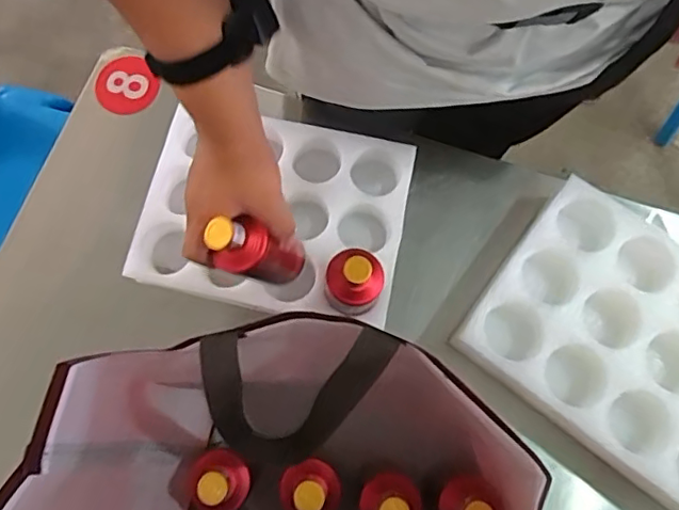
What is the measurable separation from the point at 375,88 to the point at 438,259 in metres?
0.230

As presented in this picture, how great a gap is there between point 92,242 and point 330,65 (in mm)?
395

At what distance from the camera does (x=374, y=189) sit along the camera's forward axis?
2.135 feet

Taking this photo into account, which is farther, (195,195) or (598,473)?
(598,473)

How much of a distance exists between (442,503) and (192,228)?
11.90 inches

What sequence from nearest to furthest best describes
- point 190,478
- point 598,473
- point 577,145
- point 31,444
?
point 31,444 → point 190,478 → point 598,473 → point 577,145

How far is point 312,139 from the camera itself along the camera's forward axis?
25.44 inches

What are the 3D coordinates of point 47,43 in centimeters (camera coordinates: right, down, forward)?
(-65.6, -47.6, 124.9)

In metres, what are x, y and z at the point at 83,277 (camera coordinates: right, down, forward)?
(-0.310, 0.025, 0.705)

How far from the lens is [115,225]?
0.716m

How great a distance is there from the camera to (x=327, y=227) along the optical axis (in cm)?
61.0

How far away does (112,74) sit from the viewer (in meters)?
0.681

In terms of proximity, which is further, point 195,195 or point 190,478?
point 190,478

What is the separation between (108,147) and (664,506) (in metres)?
0.682

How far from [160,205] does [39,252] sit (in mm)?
168

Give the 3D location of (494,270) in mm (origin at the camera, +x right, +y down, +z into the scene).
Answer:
(163, 13, 655)

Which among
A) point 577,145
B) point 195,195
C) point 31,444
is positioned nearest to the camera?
point 31,444

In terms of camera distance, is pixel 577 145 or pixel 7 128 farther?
pixel 577 145

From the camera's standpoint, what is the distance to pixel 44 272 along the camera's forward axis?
26.55 inches

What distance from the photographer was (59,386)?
39.8 cm

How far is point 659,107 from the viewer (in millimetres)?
1134

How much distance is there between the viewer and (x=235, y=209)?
461 millimetres

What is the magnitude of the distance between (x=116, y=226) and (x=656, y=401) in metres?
0.597
